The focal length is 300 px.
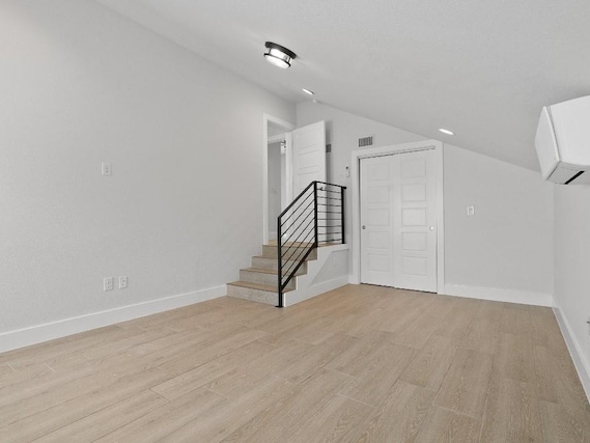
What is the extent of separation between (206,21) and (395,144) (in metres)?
3.05

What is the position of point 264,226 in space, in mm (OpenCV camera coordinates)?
(-490, 85, 4937)

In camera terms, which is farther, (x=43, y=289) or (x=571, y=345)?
(x=43, y=289)

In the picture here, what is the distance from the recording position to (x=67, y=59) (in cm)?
287

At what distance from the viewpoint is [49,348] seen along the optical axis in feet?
8.44

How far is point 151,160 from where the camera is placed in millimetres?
3510

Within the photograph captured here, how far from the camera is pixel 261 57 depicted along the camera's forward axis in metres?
3.25

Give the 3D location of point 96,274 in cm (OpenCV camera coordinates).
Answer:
(-200, 53, 305)

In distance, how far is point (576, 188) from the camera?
2.24 meters

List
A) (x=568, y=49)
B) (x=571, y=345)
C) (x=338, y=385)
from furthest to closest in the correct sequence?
1. (x=571, y=345)
2. (x=338, y=385)
3. (x=568, y=49)

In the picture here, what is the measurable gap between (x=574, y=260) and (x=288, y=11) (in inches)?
108

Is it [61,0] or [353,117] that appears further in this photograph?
[353,117]

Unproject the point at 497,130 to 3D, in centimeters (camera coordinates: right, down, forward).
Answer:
(173, -78, 256)

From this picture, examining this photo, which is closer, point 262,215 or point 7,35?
point 7,35

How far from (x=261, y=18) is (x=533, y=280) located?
411 cm

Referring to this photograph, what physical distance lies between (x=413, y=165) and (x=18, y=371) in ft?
15.9

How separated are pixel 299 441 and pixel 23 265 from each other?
8.95 feet

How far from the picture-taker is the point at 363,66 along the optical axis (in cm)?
225

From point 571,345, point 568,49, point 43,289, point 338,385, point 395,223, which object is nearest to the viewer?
point 568,49

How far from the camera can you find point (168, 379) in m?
2.03

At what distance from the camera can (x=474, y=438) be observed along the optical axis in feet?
4.74

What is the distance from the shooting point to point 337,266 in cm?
484

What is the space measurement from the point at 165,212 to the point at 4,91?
1706 mm
